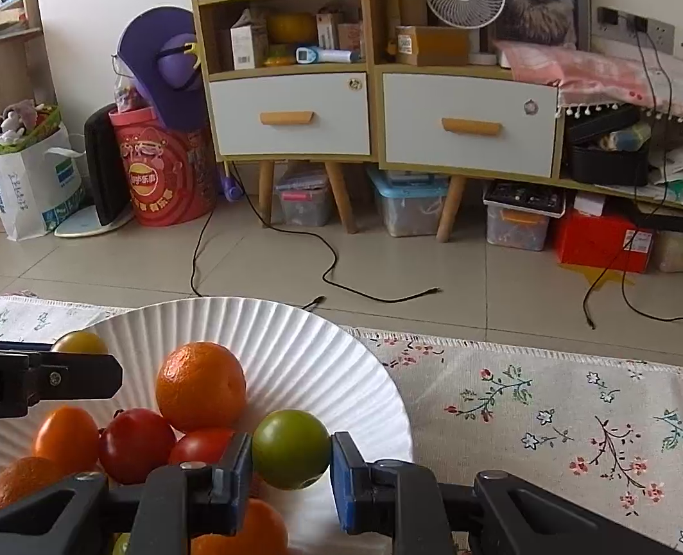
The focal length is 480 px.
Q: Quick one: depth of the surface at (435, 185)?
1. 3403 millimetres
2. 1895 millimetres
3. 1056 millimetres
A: 3
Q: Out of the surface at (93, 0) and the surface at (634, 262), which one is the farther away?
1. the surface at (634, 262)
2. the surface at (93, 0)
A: 2
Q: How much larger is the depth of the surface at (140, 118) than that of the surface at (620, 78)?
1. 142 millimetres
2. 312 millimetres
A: 2
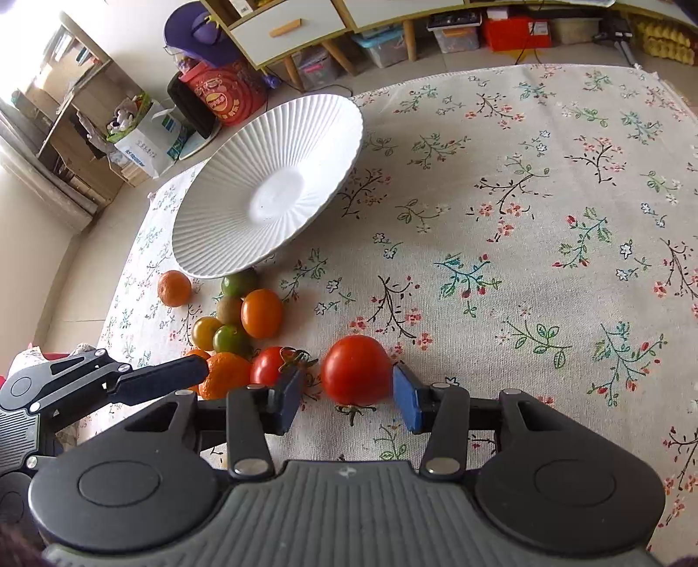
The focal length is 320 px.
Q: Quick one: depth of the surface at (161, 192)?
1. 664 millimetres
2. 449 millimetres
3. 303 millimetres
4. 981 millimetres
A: 2
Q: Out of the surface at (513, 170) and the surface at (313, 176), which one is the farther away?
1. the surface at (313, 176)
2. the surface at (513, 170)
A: 1
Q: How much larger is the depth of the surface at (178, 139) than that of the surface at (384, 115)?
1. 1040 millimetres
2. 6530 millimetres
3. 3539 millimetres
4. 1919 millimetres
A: 1
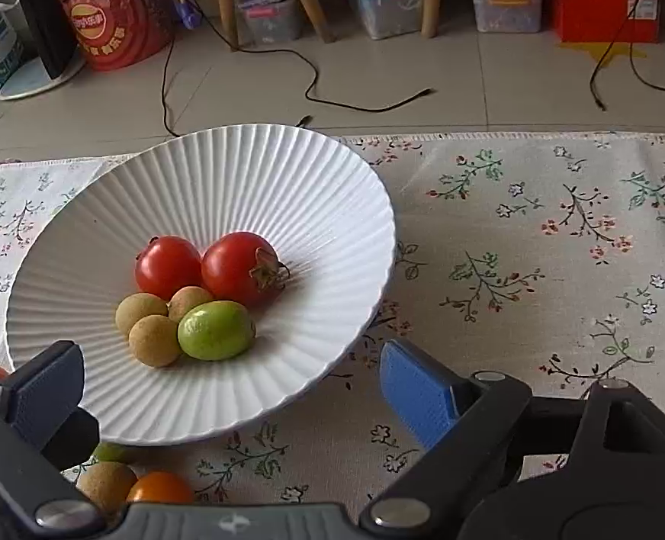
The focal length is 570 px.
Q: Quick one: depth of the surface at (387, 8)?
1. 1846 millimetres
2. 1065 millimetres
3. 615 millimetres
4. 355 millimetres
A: 2
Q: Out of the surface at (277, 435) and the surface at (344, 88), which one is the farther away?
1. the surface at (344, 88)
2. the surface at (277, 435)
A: 1
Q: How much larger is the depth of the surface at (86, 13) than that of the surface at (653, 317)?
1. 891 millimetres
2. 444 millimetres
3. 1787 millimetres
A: 1
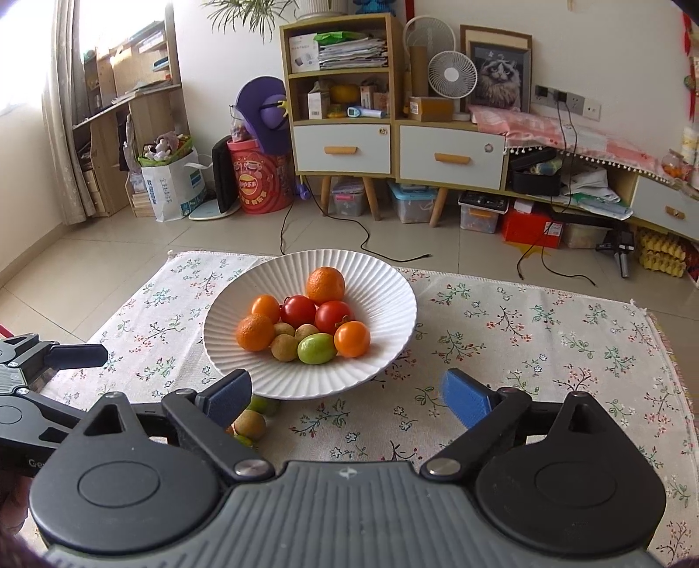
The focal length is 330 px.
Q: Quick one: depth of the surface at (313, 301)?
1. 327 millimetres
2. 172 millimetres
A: 1
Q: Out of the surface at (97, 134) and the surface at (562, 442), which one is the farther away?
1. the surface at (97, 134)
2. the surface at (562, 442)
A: 1
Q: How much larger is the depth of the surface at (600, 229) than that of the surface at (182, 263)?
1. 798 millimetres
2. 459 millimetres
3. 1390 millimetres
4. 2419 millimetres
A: 2
